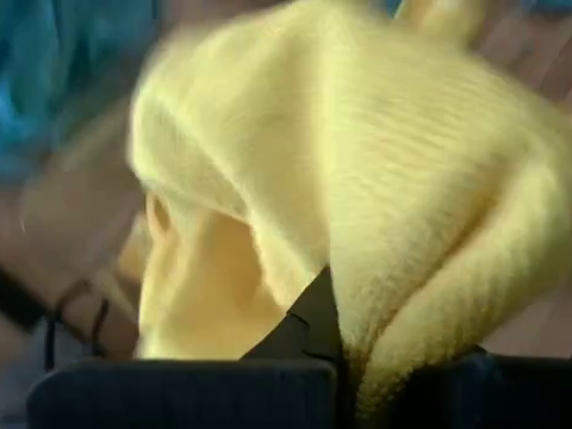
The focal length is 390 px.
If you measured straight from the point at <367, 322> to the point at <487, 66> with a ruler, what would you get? 0.498 metres.
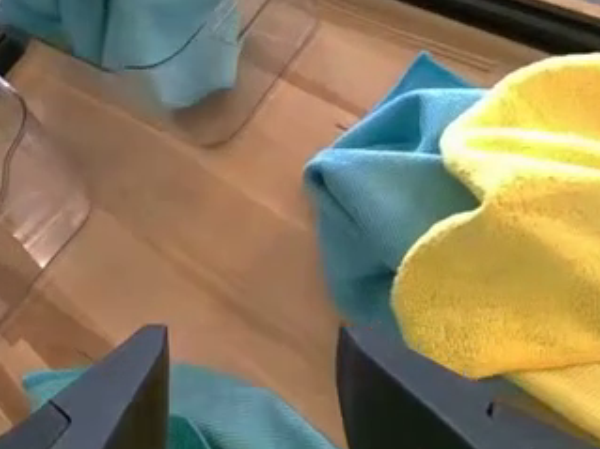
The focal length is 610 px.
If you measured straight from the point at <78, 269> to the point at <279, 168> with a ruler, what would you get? 0.164 metres.
